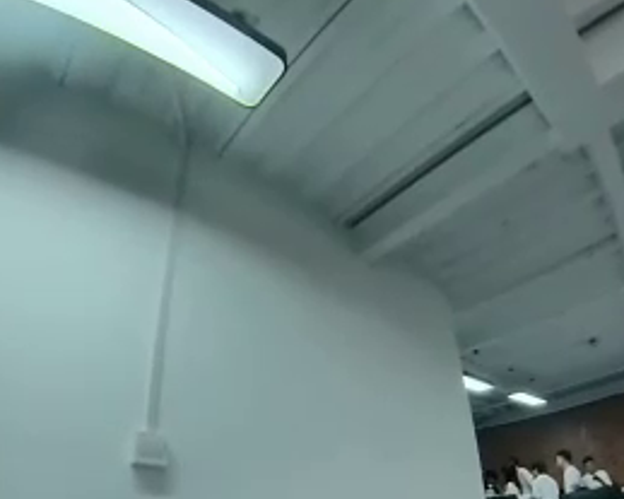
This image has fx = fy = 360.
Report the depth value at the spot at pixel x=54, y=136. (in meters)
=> 1.179 meters.
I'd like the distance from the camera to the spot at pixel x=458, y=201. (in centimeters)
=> 175.9 centimeters.
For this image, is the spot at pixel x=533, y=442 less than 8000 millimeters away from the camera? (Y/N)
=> Y.
